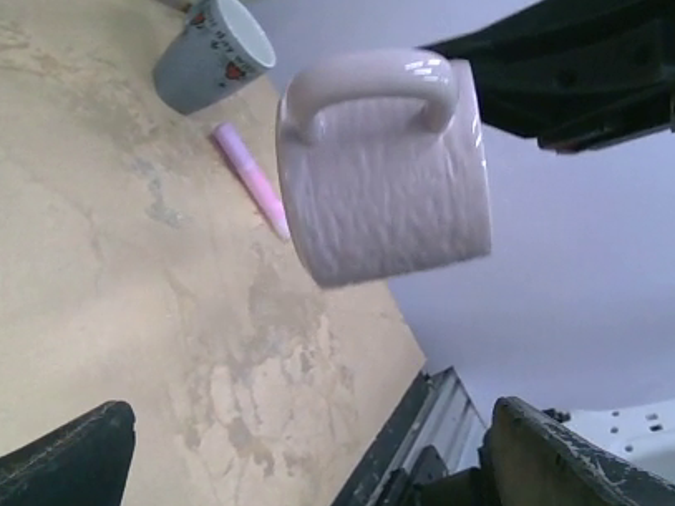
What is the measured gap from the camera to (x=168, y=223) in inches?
18.51

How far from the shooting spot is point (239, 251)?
538 mm

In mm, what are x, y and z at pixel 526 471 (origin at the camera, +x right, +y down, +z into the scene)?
(36, 41, 118)

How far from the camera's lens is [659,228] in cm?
72.1

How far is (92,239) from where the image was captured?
39.3 centimetres

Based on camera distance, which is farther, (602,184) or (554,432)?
(602,184)

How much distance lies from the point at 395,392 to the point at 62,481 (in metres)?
0.58

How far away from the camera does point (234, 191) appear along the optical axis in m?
0.58

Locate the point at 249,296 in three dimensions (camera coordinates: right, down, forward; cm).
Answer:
(-7.0, 3.5, 51.7)

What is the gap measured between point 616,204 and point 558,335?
0.552ft

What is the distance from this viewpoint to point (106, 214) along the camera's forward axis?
16.43 inches

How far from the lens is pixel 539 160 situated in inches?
29.71

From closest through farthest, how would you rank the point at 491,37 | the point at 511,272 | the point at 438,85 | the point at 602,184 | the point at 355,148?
the point at 438,85
the point at 355,148
the point at 491,37
the point at 602,184
the point at 511,272

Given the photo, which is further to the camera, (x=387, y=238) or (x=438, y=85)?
(x=387, y=238)

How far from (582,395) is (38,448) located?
76.9cm

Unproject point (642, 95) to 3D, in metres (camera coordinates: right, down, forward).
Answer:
(0.122, -0.063, 0.261)

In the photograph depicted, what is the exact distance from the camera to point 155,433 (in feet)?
1.17

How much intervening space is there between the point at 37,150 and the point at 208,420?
0.634 feet

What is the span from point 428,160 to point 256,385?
0.26 metres

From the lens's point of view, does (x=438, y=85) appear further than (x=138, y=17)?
No

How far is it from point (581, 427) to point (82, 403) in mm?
365

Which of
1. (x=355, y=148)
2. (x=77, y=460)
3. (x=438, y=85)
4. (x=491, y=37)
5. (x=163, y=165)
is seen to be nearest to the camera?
(x=77, y=460)

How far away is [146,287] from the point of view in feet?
1.36
